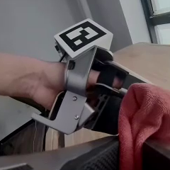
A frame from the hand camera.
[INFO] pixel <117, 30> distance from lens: 119.0 centimeters
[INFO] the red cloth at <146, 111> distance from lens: 8.1 centimeters
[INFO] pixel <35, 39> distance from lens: 187.5 centimeters
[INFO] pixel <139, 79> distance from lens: 12.1 centimeters
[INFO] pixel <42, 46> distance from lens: 192.0 centimeters
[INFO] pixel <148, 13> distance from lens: 86.8 centimeters
